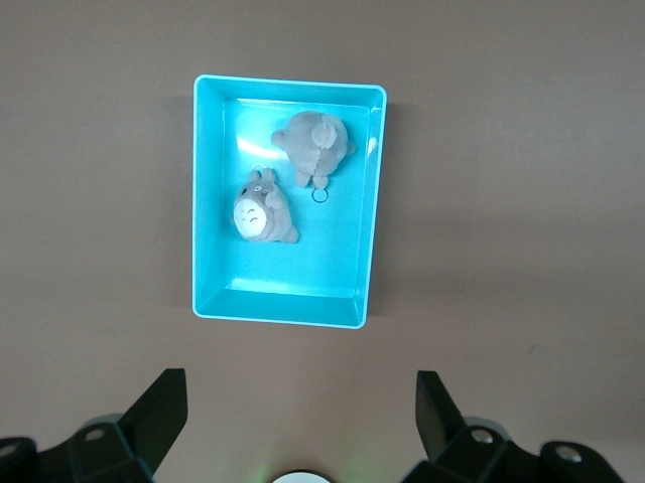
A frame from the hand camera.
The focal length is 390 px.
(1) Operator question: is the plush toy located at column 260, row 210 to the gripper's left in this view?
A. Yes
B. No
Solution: A
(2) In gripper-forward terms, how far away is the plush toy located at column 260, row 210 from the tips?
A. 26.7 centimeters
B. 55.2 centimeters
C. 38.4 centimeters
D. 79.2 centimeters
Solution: C
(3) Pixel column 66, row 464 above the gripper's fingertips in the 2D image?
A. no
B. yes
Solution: A
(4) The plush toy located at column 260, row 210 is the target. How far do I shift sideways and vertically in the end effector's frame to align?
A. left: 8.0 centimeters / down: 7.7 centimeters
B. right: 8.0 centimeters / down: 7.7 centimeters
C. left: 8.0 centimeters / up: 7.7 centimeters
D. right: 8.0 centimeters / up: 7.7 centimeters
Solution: C
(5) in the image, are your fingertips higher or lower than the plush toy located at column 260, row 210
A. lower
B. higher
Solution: A
